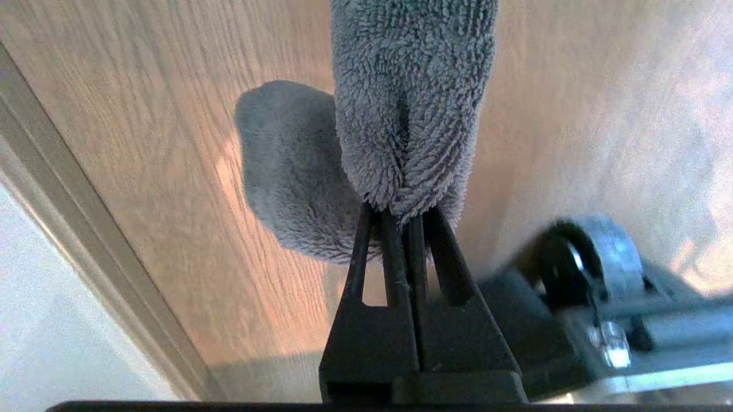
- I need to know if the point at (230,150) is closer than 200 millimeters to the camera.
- Nope.
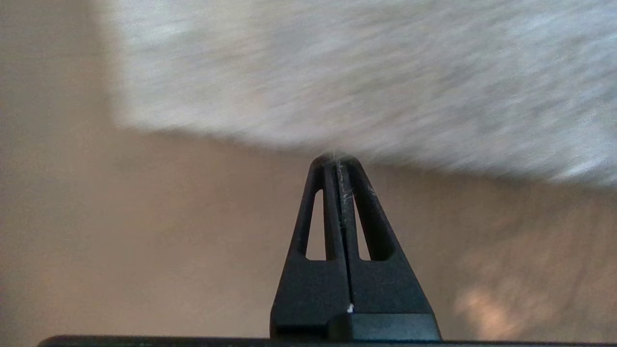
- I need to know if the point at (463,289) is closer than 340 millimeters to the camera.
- Yep.
